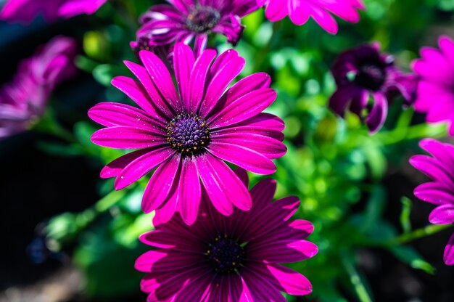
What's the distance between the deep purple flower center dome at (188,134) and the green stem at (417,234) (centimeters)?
9.3cm

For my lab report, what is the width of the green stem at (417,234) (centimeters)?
0.3cm

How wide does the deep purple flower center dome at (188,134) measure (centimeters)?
1.3cm

